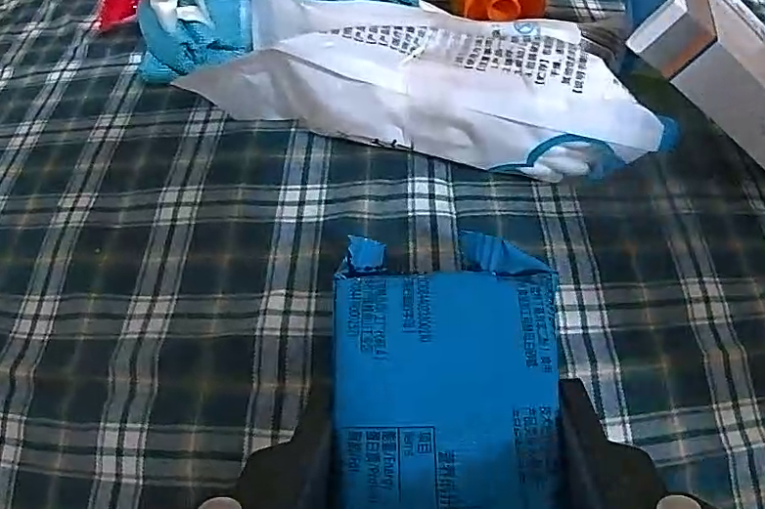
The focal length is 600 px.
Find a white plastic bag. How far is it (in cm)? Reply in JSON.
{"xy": [534, 106], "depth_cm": 15.1}
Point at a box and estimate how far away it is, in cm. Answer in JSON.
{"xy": [692, 26], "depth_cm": 14.4}
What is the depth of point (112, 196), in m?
0.168
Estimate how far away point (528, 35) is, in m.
0.158
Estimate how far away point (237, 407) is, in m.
0.130
